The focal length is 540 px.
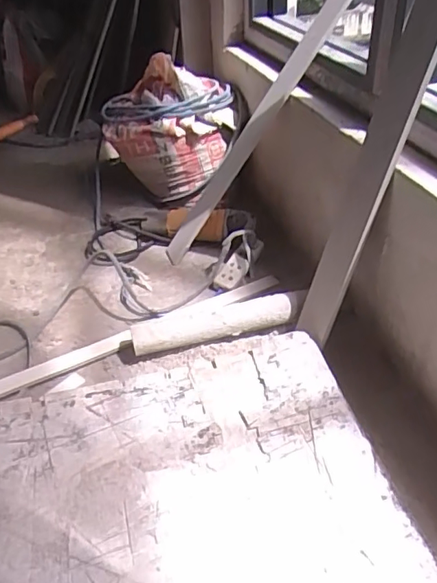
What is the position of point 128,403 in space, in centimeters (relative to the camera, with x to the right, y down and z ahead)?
(-12.8, 16.0, 77.1)

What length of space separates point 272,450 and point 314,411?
0.272ft

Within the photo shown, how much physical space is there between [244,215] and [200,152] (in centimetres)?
17.7

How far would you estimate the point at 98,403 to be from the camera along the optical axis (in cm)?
77.0

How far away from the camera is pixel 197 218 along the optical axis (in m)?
1.076

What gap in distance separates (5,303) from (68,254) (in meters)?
0.184

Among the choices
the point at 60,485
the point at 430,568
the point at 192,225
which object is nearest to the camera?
the point at 430,568

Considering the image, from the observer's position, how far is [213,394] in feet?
2.562

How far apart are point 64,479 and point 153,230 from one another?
1.922 feet

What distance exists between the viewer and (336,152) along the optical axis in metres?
0.853

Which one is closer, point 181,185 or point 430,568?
point 430,568

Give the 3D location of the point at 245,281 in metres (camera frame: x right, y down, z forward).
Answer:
(0.052, -0.018, 1.038)

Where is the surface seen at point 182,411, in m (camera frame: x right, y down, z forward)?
(-0.051, 0.170, 0.763)

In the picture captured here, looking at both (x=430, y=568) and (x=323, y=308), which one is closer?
(x=430, y=568)

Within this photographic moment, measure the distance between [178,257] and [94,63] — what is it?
2.083 feet

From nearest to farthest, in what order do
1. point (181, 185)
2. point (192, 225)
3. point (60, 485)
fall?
point (60, 485) → point (192, 225) → point (181, 185)

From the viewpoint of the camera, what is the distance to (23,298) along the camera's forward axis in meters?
1.018

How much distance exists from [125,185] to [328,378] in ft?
2.724

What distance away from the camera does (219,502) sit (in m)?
0.669

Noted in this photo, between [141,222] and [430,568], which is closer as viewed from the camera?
[430,568]

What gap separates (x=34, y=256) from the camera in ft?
3.727

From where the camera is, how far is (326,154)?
87.9 centimetres

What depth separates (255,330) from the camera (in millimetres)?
897
